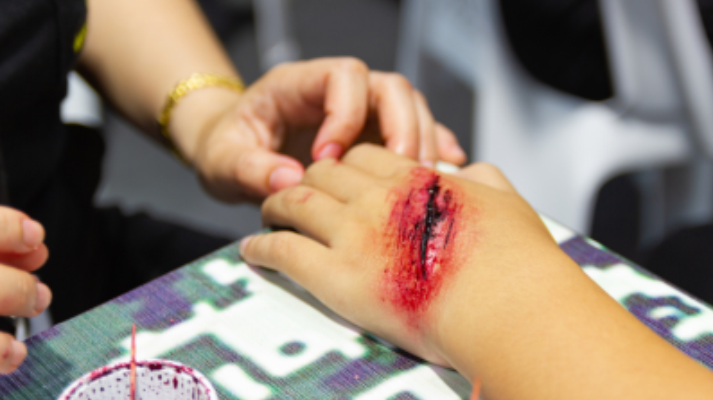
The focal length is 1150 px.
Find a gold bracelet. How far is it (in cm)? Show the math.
Position in the image: (189, 88)
Endpoints: (158, 126), (220, 74)
Size in pixels = √((220 − 158)² + (126 − 74)²) = 81 px
True size ≈ 4.8 cm
Distance from the camera = focal length × true size / size in pixels = 1150 × 4.8 / 81 = 68.1 cm
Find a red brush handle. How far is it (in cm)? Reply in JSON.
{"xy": [132, 393], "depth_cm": 45.5}
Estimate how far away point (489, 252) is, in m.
0.509
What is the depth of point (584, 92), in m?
0.842
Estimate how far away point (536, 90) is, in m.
0.881
